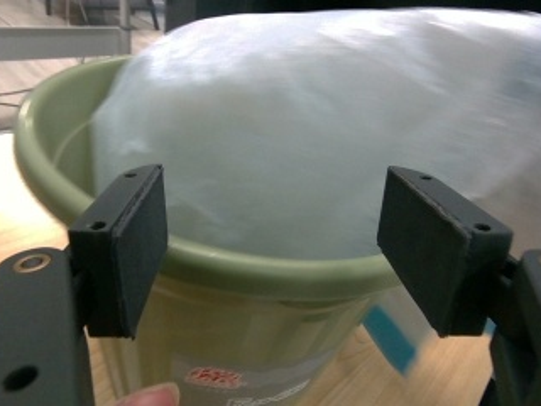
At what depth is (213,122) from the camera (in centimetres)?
16.4

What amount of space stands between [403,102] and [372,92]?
0.01m

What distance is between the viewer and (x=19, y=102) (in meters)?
1.82

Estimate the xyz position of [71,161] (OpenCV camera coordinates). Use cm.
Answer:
(-10.6, -2.2, 19.1)

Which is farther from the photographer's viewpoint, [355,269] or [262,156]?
[262,156]

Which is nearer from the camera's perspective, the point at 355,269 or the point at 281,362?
the point at 355,269

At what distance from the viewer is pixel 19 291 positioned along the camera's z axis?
0.06 m

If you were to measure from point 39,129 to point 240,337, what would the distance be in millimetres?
119

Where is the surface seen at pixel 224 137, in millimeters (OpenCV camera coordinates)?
(-21, -29, 164)

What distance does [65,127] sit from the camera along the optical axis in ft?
0.60

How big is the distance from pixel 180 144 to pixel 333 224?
0.08 metres

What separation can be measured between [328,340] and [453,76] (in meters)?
0.13

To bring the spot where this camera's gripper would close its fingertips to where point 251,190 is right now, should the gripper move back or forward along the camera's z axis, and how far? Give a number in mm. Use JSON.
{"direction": "forward", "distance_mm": 54}

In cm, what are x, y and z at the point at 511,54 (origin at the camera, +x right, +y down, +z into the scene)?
(10.9, -6.7, 17.1)

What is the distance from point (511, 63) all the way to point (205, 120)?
0.14 meters

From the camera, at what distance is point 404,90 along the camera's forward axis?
0.561ft

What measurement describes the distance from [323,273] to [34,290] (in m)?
0.08

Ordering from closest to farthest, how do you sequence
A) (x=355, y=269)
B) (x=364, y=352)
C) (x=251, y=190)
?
1. (x=355, y=269)
2. (x=251, y=190)
3. (x=364, y=352)

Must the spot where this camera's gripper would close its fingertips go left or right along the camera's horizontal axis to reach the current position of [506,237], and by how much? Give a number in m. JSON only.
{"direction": "right", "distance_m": 0.050}

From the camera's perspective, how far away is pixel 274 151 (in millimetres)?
163

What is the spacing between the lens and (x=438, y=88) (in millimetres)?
172

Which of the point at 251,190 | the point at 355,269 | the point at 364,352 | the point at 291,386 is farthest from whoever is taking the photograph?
the point at 364,352

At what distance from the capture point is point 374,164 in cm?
16.5

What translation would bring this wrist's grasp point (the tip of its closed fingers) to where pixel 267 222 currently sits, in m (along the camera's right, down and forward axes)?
(-0.001, 0.013, 0.053)

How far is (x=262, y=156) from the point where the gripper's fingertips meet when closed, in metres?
0.06

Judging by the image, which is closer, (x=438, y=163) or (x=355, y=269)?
(x=355, y=269)

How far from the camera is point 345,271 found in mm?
120
